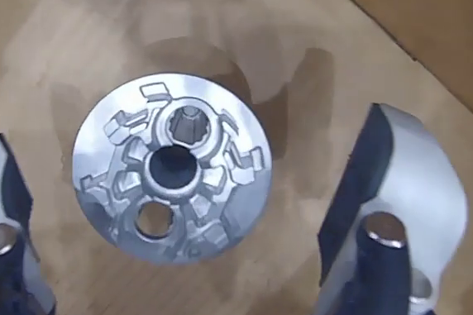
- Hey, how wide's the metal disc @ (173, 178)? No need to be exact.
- Approximately 6 cm
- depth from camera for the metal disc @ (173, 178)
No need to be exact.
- Approximately 12 cm
